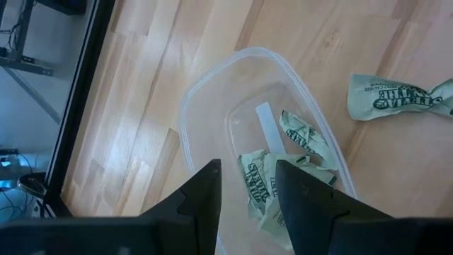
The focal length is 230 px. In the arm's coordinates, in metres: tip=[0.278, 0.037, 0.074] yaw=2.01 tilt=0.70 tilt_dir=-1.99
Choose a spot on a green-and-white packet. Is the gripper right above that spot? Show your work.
Green-and-white packet: at (299, 130)
Spot straight below the gripper: (290, 168)
Error right in the image ≈ 0.014 m
Error up in the image ≈ 0.024 m
Image right, in the arm's axes = (cos(yaw), sin(yaw)) = (cos(2.01), sin(2.01)) = (-0.425, 0.905)
Image up, in the arm's axes = (-sin(yaw), cos(yaw)) = (-0.905, -0.425)
Move = error right × image right + error up × image up = 0.014 × (-0.425, 0.905) + 0.024 × (-0.905, -0.425) = (-0.028, 0.002) m
Target = tip + move = (0.278, 0.037) + (-0.028, 0.002) = (0.250, 0.039) m
Distance to move = √((-0.028)² + 0.002²) = 0.028 m
Lined up (within 0.02 m)? 0.028 ≥ 0.02, so no
